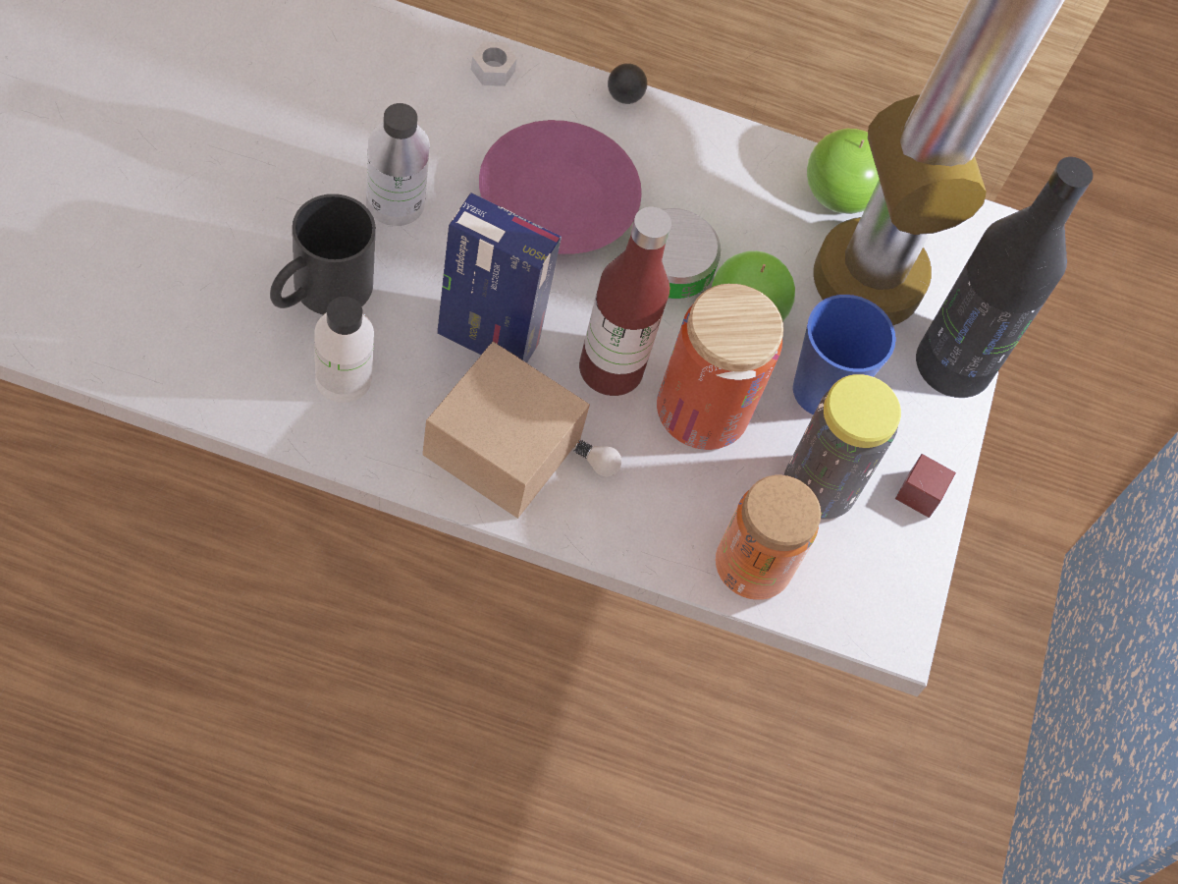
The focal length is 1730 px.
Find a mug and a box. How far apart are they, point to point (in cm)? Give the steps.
Mug: at (329, 239), depth ≈ 158.8 cm
Box: at (496, 279), depth ≈ 146.4 cm
Offset in the image plane ≈ 16.7 cm
Depth offset = 158.8 − 146.4 = 12.4 cm
Straight-line distance = √(offset in the image plane² + depth offset²) = √(16.7² + 12.4²) = 20.8 cm
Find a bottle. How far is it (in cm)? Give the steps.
Position in the image: (1001, 288)
Edge pixels: (973, 251), (1045, 299)
Apparent size = √((1045 − 973)² + (299 − 251)²) = 87 px
Real size ≈ 7.4 cm
Distance = focal length × real size / apparent size = 1730 × 7.4 / 87 = 147.1 cm
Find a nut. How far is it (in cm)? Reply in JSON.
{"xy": [497, 55], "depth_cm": 173.1}
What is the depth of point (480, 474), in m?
1.483
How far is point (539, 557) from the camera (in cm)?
150.4
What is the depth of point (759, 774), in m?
2.093
